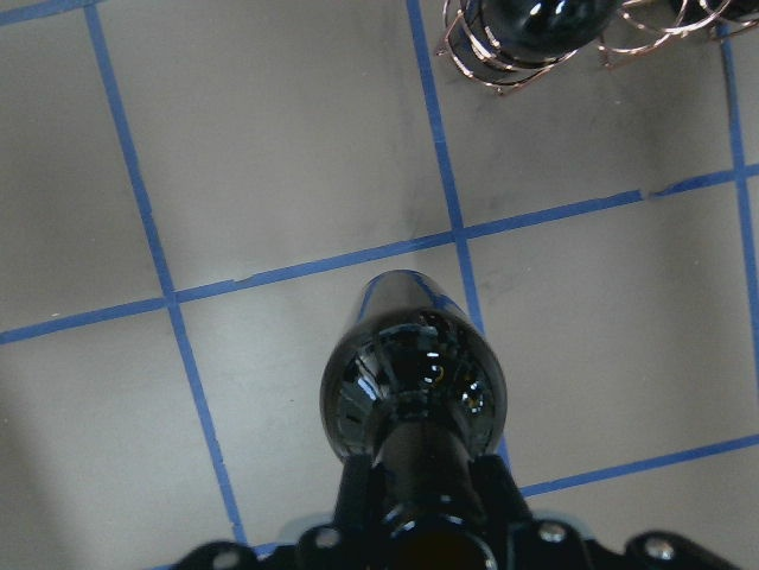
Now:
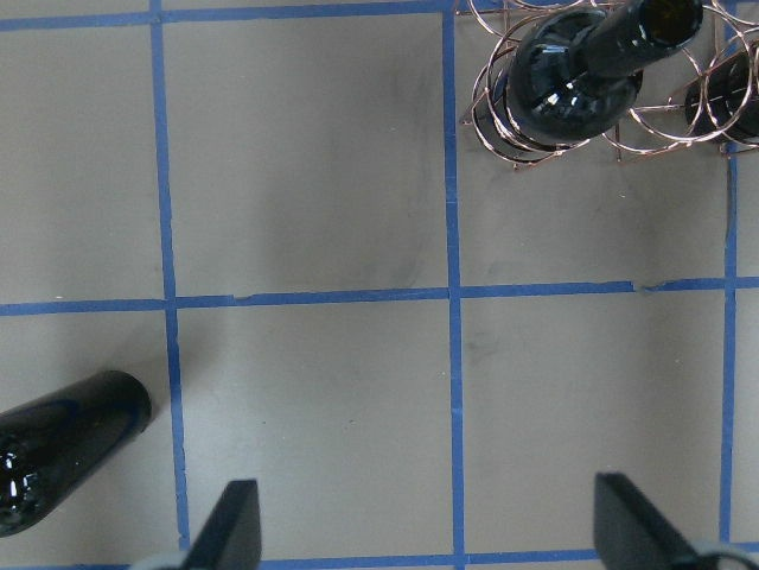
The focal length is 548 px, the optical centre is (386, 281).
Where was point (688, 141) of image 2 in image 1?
[682, 32]
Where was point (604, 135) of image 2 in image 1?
[591, 41]
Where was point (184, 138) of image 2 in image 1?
[147, 124]
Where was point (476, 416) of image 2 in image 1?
[501, 354]
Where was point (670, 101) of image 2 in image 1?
out of view
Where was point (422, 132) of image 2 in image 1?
[397, 71]
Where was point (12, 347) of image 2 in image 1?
[20, 373]
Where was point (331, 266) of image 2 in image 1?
[328, 231]
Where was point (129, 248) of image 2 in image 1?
[116, 251]
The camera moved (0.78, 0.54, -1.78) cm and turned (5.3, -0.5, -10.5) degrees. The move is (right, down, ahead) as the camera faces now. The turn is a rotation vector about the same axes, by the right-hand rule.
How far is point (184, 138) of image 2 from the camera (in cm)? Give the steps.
Same point in image 1: (147, 124)
Lens distortion: small
With the camera's turn undone = (147, 124) rotated by (-5.3, 0.5, 10.5) degrees = (186, 139)
Disparity in x = 186 − 184 = 2 px, too small to triangulate
Estimated depth ≈ 46.0 cm
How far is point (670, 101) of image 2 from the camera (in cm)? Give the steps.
Same point in image 1: out of view, so can't triangulate
Estimated depth ≈ 45.6 cm
